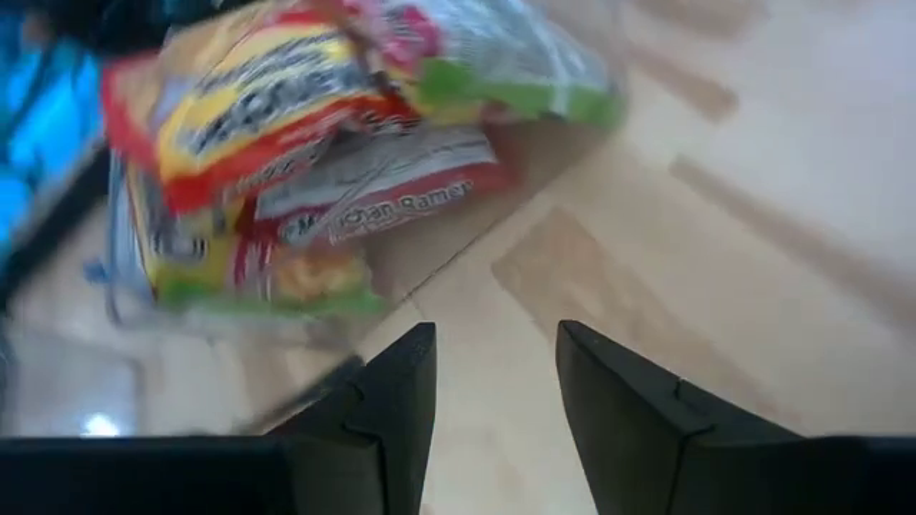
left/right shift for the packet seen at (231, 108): left 101 millimeters
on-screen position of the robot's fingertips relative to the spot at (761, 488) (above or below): above
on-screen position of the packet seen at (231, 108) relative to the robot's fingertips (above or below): above
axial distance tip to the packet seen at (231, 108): 95 millimeters
